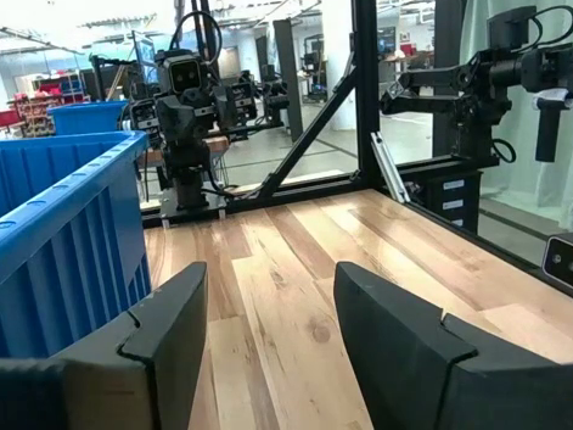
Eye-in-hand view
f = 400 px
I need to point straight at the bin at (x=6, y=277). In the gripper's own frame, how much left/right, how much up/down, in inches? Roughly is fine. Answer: left: 4, down: 1
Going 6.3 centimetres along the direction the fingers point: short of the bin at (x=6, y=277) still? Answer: nope
